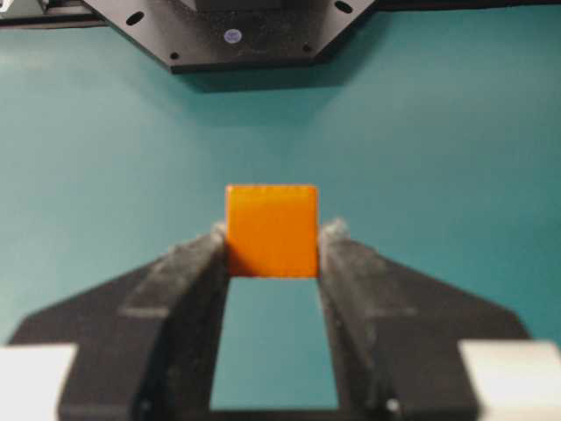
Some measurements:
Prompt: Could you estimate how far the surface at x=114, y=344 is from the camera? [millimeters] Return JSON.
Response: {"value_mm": 78}

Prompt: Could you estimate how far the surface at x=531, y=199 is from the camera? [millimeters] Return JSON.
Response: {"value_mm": 297}

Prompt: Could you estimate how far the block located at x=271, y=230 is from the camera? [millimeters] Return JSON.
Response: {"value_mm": 143}

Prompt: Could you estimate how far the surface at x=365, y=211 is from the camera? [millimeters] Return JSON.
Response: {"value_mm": 295}

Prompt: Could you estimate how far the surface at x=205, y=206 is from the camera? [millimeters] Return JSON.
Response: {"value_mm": 298}

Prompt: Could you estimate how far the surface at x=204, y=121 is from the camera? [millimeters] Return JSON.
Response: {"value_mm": 318}

